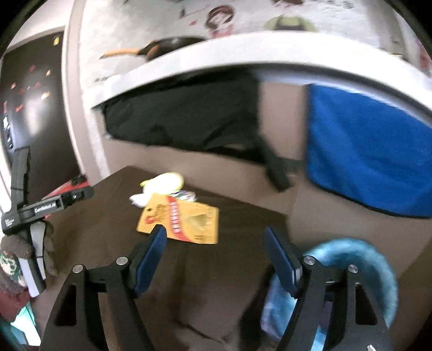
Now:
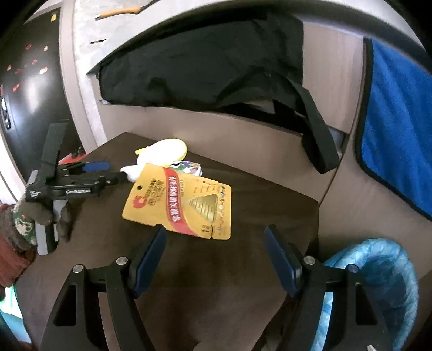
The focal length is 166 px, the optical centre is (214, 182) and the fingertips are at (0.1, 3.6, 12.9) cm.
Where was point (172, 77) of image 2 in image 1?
[169, 124]
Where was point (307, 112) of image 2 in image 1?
[263, 151]
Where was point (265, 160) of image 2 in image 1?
[240, 187]
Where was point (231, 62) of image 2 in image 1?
[212, 115]
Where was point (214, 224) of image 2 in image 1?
[205, 234]
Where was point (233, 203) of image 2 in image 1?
[219, 219]
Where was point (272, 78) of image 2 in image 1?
[240, 127]
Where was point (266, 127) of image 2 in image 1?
[238, 161]
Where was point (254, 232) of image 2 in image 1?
[234, 239]
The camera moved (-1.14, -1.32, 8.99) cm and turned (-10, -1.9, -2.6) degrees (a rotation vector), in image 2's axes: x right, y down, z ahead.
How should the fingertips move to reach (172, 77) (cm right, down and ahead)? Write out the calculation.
Match in image 1: (169, 124)
Lens distortion: too large to triangulate
Estimated depth ≈ 24.3 cm
Right of the camera ≈ -7.5 cm
Down from the camera ≈ -18.4 cm
From the fingertips = (right, down, depth) - fingertips = (-7.5, -18.4, 24.3) - (0.1, 3.6, 12.9) = (-7.6, -22.0, 11.4) cm
Between the fingers? no
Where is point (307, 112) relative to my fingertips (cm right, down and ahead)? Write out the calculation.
Match in image 1: (263, 151)
Lens distortion: too large to triangulate
Estimated depth ≈ 14.5 cm
Right of the camera ≈ 9.8 cm
Down from the camera ≈ -7.5 cm
From the fingertips = (right, down, depth) - fingertips = (9.8, -7.5, 14.5) - (0.1, 3.6, 12.9) = (9.7, -11.1, 1.6) cm
Between the fingers? no
